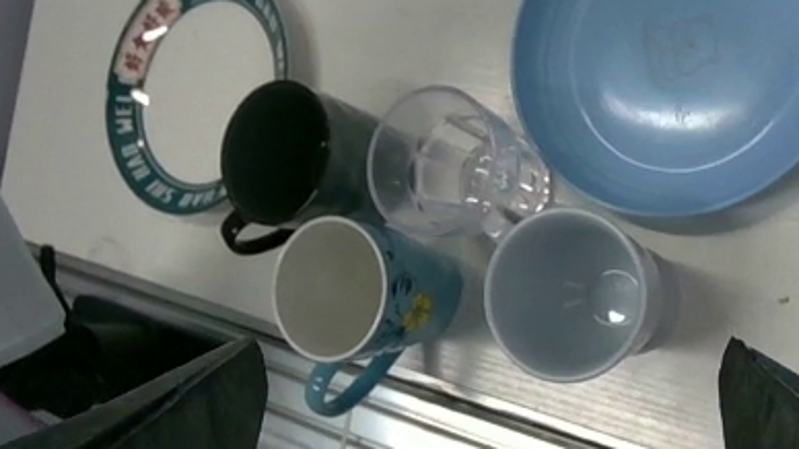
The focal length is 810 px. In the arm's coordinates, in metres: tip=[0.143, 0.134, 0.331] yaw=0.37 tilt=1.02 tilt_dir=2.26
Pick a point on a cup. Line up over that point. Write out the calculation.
Cup: at (361, 293)
Spot straight below the gripper: (791, 334)
Gap right in the picture ≈ -0.233 m
Gap up in the picture ≈ 0.024 m
Picture right, in the arm's axes = (cos(yaw), sin(yaw)) = (cos(0.37), sin(0.37)) = (0.932, 0.362)
Picture up, in the arm's axes = (-sin(yaw), cos(yaw)) = (-0.362, 0.932)
Move = gap right × picture right + gap up × picture up = -0.233 × (0.932, 0.362) + 0.024 × (-0.362, 0.932) = (-0.226, -0.062) m
Goal = tip + move = (0.143, 0.134) + (-0.226, -0.062) = (-0.083, 0.072) m
Length of the move = √((-0.226)² + (-0.062)²) = 0.234 m
Lined up already (within 0.02 m)? 0.234 ≥ 0.02, so no
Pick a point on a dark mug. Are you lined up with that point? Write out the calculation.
Dark mug: at (291, 145)
Spot straight below the gripper: (791, 334)
Gap right in the picture ≈ -0.305 m
Gap up in the picture ≈ 0.124 m
Picture right, in the arm's axes = (cos(yaw), sin(yaw)) = (cos(0.37), sin(0.37)) = (0.932, 0.362)
Picture up, in the arm's axes = (-sin(yaw), cos(yaw)) = (-0.362, 0.932)
Move = gap right × picture right + gap up × picture up = -0.305 × (0.932, 0.362) + 0.124 × (-0.362, 0.932) = (-0.329, 0.005) m
Goal = tip + move = (0.143, 0.134) + (-0.329, 0.005) = (-0.186, 0.139) m
Length of the move = √((-0.329)² + 0.005²) = 0.329 m
Lined up (within 0.02 m)? 0.329 ≥ 0.02, so no
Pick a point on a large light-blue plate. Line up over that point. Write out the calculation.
Large light-blue plate: at (690, 29)
Spot straight below the gripper: (791, 334)
Gap right in the picture ≈ -0.051 m
Gap up in the picture ≈ 0.175 m
Picture right, in the arm's axes = (cos(yaw), sin(yaw)) = (cos(0.37), sin(0.37)) = (0.932, 0.362)
Picture up, in the arm's axes = (-sin(yaw), cos(yaw)) = (-0.362, 0.932)
Move = gap right × picture right + gap up × picture up = -0.051 × (0.932, 0.362) + 0.175 × (-0.362, 0.932) = (-0.111, 0.145) m
Goal = tip + move = (0.143, 0.134) + (-0.111, 0.145) = (0.032, 0.279) m
Length of the move = √((-0.111)² + 0.145²) = 0.183 m
Lined up already (within 0.02 m)? 0.183 ≥ 0.02, so no
